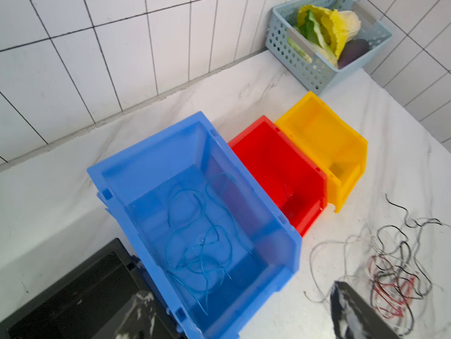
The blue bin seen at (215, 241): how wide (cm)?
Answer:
Just about 14.8 cm.
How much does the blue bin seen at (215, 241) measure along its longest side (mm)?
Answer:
around 238 mm
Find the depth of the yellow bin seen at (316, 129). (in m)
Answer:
It's about 0.428 m away.
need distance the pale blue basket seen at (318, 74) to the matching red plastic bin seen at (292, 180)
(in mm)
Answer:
249 mm
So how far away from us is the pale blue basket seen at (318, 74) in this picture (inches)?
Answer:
The pale blue basket seen at (318, 74) sits about 18.7 in away.
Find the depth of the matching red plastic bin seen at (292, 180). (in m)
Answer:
Its depth is about 0.377 m.
